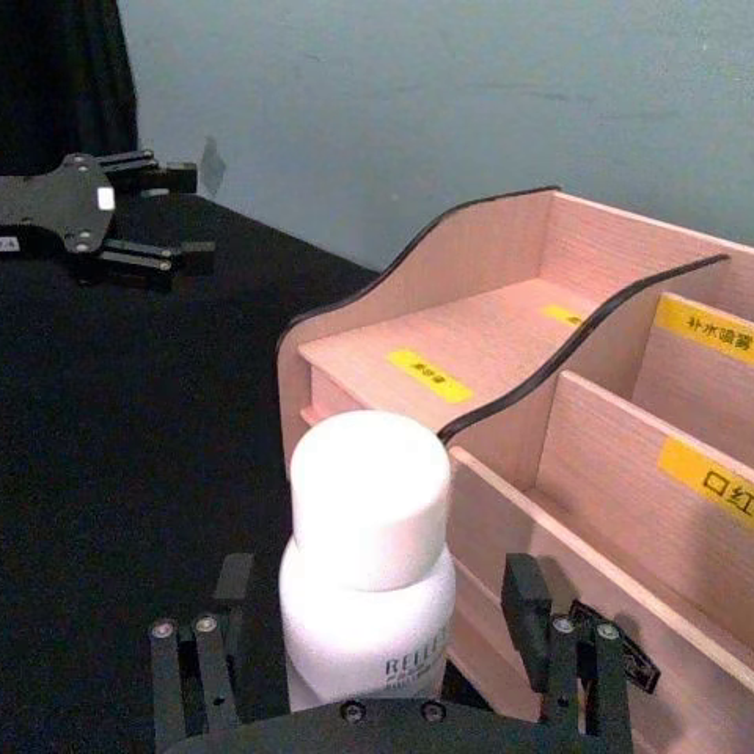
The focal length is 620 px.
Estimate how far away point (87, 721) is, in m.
0.23
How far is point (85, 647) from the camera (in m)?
0.26
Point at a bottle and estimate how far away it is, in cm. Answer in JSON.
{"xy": [366, 577], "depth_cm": 13.1}
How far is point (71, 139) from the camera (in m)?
0.89
